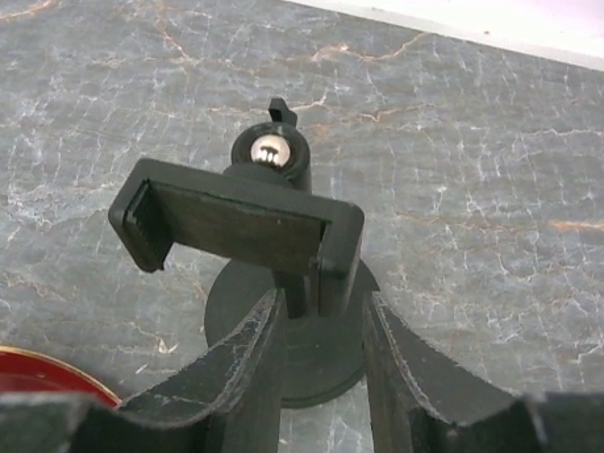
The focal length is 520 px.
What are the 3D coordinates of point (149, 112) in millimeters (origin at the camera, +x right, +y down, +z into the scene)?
(-122, -91, 422)

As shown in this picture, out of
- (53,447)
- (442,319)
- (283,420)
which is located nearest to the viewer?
(53,447)

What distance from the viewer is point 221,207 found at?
0.153m

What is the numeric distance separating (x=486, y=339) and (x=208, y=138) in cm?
25.1

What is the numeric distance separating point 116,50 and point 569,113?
386 mm

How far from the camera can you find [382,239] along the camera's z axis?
35.7 cm

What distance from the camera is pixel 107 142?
0.408m

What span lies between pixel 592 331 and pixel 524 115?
18.0cm

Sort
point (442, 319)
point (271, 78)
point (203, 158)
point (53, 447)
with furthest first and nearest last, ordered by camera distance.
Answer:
1. point (271, 78)
2. point (203, 158)
3. point (442, 319)
4. point (53, 447)

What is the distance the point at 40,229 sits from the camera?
1.222 feet

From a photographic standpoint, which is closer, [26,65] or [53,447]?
[53,447]

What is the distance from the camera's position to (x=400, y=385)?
8.3 centimetres

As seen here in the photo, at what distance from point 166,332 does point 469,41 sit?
35.0 cm

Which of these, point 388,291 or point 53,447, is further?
point 388,291

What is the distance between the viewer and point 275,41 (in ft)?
1.497

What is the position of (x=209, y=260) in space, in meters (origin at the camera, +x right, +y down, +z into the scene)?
(-0.062, 0.023, 0.355)

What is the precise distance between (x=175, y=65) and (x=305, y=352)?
0.277m

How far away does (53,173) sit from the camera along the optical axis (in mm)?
397

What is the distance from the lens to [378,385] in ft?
0.353

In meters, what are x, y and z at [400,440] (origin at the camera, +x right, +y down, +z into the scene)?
(0.015, 0.032, 0.076)

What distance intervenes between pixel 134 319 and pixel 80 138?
0.162 meters

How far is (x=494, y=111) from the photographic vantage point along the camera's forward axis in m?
0.408

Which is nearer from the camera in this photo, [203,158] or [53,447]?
[53,447]
